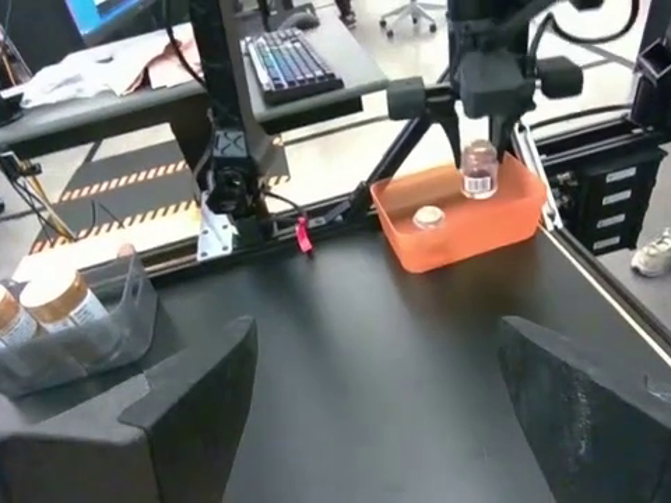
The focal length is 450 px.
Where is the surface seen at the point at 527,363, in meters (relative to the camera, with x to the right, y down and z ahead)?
(0.039, 0.023, 0.091)

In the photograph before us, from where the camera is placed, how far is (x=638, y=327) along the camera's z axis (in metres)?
0.42

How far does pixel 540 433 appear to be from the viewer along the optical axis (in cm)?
8.7

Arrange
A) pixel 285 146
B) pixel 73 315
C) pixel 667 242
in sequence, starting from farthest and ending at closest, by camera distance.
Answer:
pixel 285 146 > pixel 667 242 > pixel 73 315

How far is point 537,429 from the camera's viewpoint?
8.8 cm

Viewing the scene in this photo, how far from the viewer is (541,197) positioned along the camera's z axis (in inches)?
20.03

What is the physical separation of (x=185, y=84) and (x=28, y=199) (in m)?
0.47

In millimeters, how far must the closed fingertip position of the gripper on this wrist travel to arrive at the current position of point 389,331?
382

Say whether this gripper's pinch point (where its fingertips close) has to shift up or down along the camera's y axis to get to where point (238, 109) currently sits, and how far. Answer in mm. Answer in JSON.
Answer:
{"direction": "up", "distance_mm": 179}

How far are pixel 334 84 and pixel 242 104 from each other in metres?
0.41

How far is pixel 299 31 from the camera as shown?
1.18 m

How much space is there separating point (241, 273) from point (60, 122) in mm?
511

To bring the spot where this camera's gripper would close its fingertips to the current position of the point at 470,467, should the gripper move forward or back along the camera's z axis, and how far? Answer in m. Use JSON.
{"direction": "forward", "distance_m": 0.250}

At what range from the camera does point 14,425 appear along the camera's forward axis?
48.7cm

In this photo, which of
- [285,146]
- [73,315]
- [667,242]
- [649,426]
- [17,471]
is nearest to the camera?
[17,471]

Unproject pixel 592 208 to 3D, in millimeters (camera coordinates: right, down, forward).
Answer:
(384, -64, 672)

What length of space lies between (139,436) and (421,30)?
14.615 ft

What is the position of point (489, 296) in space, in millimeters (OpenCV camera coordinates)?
(168, 49, 490)

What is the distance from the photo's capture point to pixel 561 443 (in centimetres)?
8.1

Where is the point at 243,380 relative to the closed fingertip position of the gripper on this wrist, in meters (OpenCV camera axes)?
(-0.030, 0.007, -0.016)

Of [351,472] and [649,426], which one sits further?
[351,472]

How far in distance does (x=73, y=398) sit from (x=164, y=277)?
0.605ft

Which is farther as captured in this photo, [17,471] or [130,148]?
[130,148]

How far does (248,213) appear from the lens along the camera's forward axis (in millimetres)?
597

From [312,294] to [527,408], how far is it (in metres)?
0.46

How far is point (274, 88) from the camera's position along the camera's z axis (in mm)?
882

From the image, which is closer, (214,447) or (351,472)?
(214,447)
